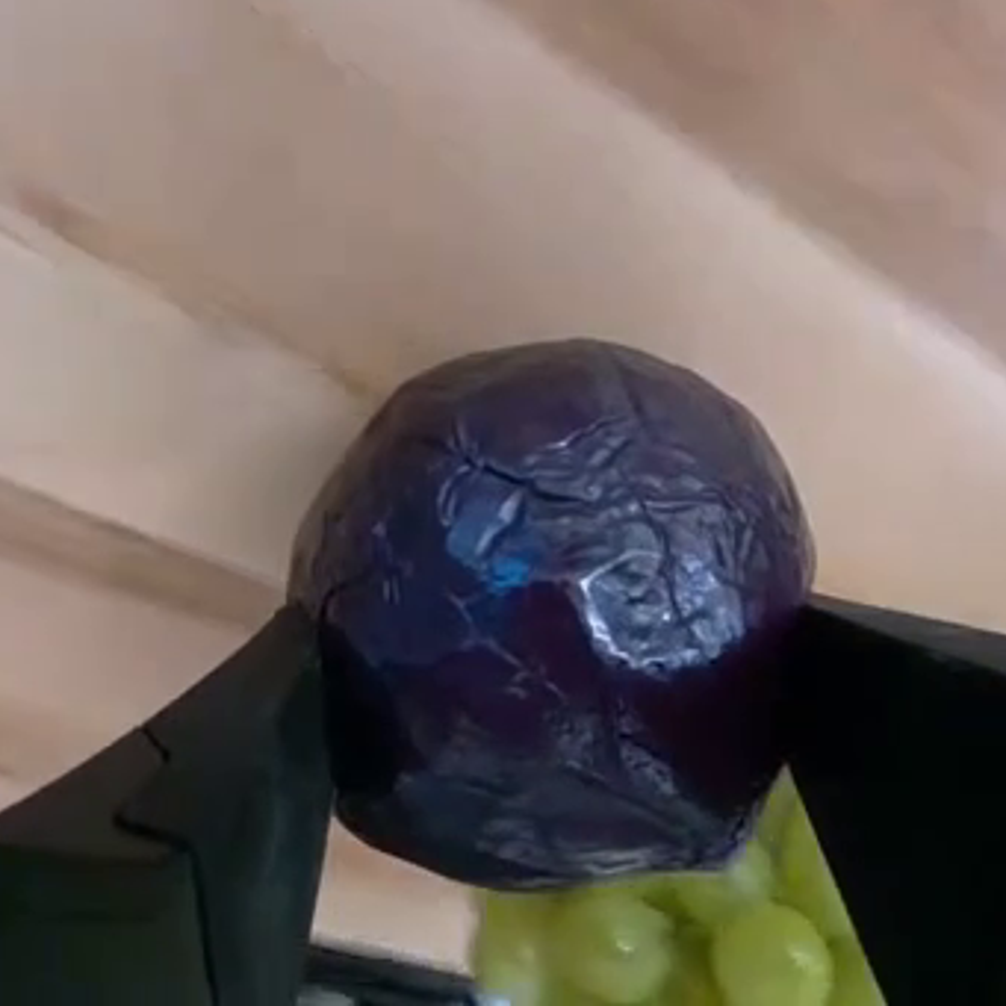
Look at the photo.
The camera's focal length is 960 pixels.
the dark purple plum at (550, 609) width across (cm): 4.8
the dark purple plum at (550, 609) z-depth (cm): 8.4
